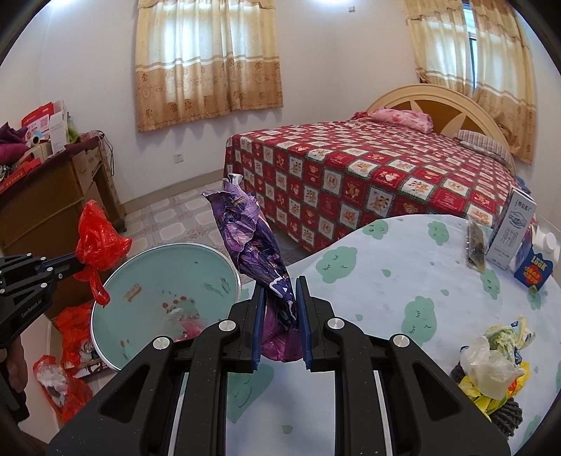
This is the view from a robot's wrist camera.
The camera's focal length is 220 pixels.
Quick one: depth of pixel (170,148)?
1739 millimeters
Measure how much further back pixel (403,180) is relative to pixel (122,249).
344 millimeters
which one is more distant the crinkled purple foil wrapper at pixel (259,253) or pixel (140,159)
Pixel (140,159)
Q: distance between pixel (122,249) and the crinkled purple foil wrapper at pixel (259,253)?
153 millimeters
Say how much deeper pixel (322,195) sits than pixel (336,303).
581 millimeters
